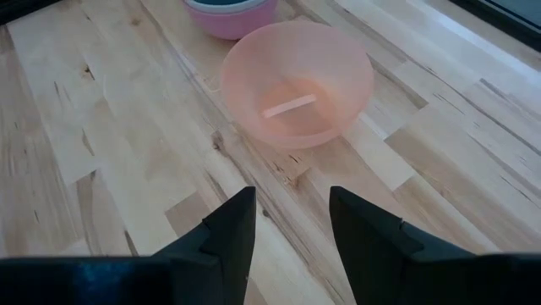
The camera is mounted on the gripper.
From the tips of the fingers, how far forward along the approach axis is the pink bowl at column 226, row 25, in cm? 31.5 cm
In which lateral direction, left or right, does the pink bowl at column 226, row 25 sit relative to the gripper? left
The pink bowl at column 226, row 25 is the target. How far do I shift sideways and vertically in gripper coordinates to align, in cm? left: 7.1 cm, up: 8.8 cm
